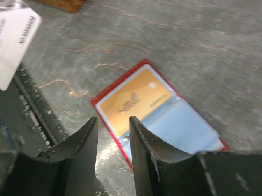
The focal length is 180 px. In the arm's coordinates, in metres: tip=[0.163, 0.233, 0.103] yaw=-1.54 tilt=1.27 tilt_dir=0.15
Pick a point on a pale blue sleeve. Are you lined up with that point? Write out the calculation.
Pale blue sleeve: pixel (184, 127)
Spot straight below the gripper: (140, 135)
Error right in the picture ~ 0.054 m
Error up in the picture ~ 0.004 m
Picture right, in the arm's axes = (cos(yaw), sin(yaw)) = (cos(-1.54), sin(-1.54)) = (0.031, -1.000)
Picture up, in the arm's axes = (-sin(yaw), cos(yaw)) = (1.000, 0.031)
Move = error right * picture right + error up * picture up = 0.054 * (0.031, -1.000) + 0.004 * (1.000, 0.031) = (0.006, -0.054) m
Target = tip + move = (0.163, 0.233) + (0.006, -0.054) = (0.169, 0.179) m
Distance to move = sqrt(0.006**2 + (-0.054)**2) = 0.054 m
Lined up (within 0.02 m)? 0.054 >= 0.02, so no
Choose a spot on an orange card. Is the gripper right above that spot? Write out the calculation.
Orange card: pixel (135, 101)
Spot straight below the gripper: (140, 135)
Error right in the picture ~ -0.003 m
Error up in the picture ~ 0.044 m
Picture right, in the arm's axes = (cos(yaw), sin(yaw)) = (cos(-1.54), sin(-1.54)) = (0.031, -1.000)
Picture up, in the arm's axes = (-sin(yaw), cos(yaw)) = (1.000, 0.031)
Move = error right * picture right + error up * picture up = -0.003 * (0.031, -1.000) + 0.044 * (1.000, 0.031) = (0.044, 0.004) m
Target = tip + move = (0.163, 0.233) + (0.044, 0.004) = (0.207, 0.237) m
Distance to move = sqrt(0.044**2 + 0.004**2) = 0.044 m
Lined up (within 0.02 m)? 0.044 >= 0.02, so no
